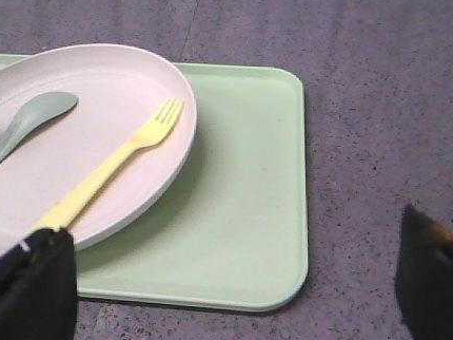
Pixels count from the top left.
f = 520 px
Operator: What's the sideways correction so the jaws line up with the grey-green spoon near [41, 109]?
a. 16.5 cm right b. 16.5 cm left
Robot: b
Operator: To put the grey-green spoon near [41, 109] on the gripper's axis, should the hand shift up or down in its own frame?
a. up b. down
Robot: b
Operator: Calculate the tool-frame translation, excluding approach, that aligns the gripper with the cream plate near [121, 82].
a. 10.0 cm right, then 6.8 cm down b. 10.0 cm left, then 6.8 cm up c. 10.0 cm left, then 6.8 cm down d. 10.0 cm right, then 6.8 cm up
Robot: c
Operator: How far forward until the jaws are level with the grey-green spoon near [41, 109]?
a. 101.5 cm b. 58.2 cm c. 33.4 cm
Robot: c
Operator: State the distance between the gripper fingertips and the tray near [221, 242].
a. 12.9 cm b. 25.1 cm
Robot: b
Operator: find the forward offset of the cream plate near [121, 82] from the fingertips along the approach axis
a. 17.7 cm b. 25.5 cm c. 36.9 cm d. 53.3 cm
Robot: c
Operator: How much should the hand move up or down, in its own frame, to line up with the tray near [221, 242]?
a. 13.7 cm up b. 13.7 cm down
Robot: b
